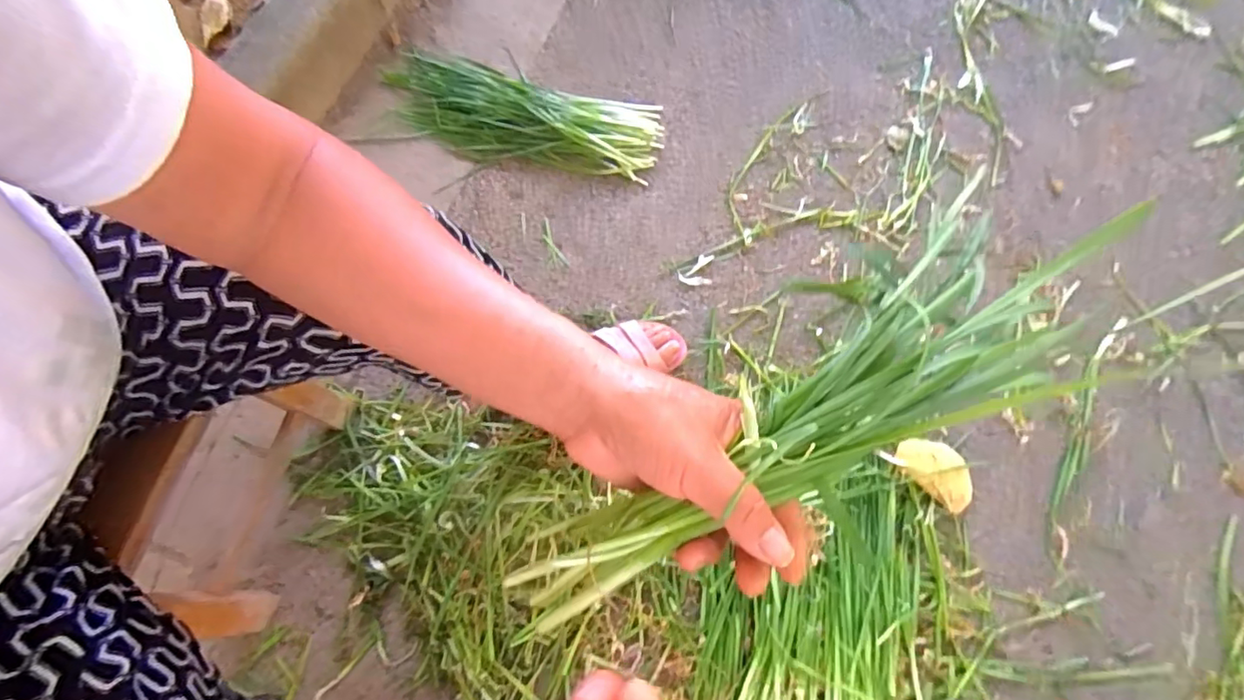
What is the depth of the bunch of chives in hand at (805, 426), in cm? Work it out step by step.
Opposite edges: (518, 640), (1148, 205)
Physical span ≈ 35.9 cm
Span in pixels = sqrt((1148 - 518)^2 + (640 - 205)^2) = 766 px
Focal length ≈ 580 px
Depth = focal length * physical span / span in pixels = 580 * 35.9 / 766 = 27.2 cm
